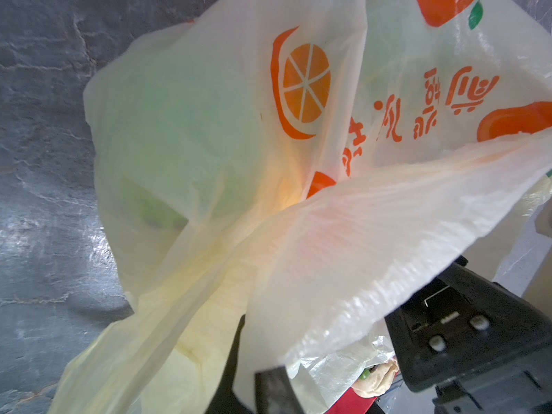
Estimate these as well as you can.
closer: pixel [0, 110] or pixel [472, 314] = Pixel [0, 110].
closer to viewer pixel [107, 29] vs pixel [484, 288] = Pixel [107, 29].
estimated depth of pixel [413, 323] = 13.8 cm.
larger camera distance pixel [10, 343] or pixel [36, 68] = Pixel [10, 343].
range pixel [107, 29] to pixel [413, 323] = 20.6 cm.
